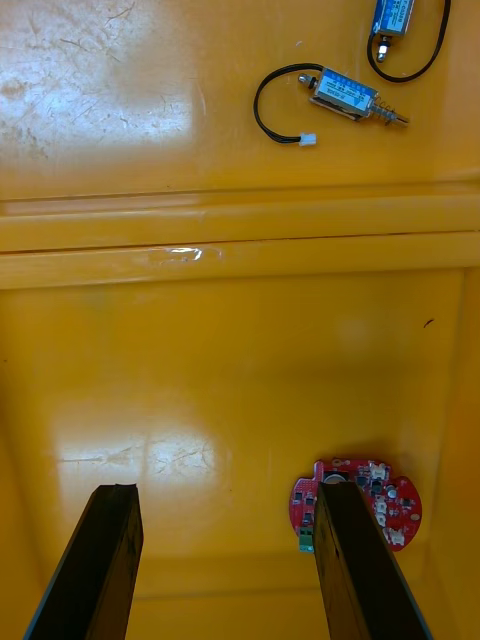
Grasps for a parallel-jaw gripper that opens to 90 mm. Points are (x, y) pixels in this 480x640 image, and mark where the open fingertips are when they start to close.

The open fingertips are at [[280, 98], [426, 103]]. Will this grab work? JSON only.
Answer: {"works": true}

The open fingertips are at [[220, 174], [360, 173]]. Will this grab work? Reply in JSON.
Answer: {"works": false, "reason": "misses"}

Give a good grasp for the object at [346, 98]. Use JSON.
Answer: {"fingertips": [[338, 137], [368, 68]]}

